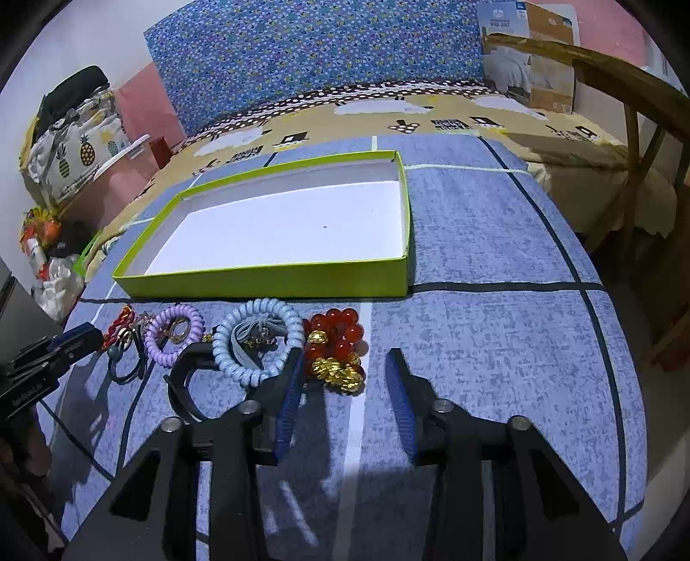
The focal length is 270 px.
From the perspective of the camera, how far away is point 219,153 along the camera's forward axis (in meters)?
0.713

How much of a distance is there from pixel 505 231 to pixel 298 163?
20.7 cm

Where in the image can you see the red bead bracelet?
(337, 345)

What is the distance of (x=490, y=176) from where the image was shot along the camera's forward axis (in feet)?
0.761

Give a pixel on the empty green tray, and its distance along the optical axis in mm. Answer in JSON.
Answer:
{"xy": [276, 283], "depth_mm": 162}

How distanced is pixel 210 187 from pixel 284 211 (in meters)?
0.122

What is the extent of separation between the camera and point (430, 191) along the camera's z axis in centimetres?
22.7

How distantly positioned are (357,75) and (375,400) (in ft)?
4.612

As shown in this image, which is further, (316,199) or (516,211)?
(316,199)

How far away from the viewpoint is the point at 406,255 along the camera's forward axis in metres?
0.135

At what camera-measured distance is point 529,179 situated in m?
0.223

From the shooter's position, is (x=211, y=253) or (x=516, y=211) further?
(x=211, y=253)

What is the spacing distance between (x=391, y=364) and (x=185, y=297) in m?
0.178

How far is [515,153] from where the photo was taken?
40.1cm

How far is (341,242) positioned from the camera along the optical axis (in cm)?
19.9

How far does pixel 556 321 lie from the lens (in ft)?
0.408

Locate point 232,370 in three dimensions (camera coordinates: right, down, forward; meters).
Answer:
(-0.057, 0.041, 0.124)

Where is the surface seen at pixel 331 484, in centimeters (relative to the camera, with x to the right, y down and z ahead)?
(-0.5, 8.9, 9.8)

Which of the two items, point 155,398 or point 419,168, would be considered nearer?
point 155,398
